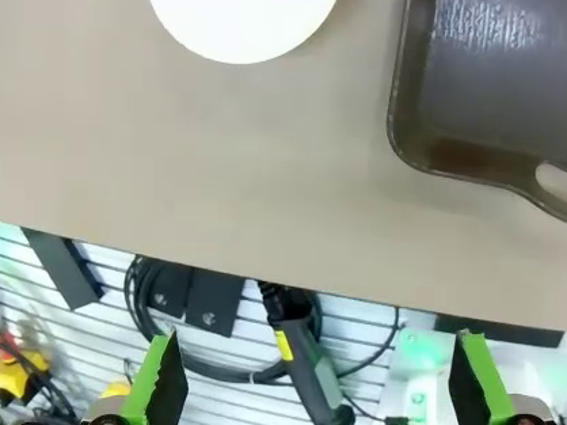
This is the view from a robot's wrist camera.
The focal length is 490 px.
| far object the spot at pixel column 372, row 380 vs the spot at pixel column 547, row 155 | The spot at pixel column 372, row 380. |
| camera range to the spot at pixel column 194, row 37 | 10.2 inches. |
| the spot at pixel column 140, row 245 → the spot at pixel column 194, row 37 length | 7.4 inches. |
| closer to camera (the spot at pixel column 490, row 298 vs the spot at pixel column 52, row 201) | The spot at pixel column 490, row 298. |
